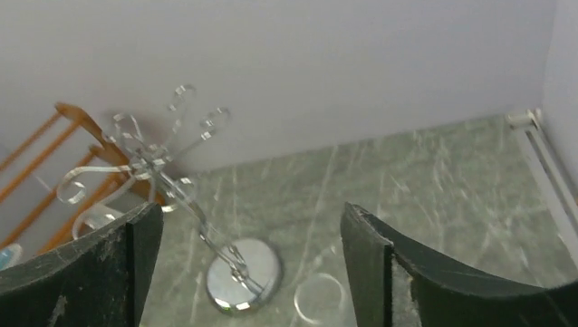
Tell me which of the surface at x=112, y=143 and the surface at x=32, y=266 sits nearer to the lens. The surface at x=32, y=266.
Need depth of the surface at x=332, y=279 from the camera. 0.66 m.
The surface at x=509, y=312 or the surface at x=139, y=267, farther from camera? The surface at x=139, y=267.
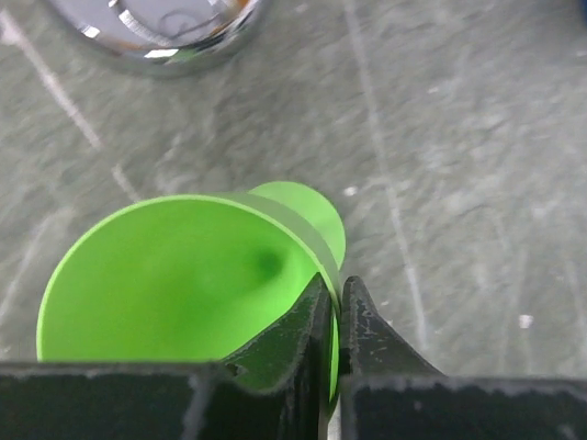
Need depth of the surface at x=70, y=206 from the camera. 0.31 m.
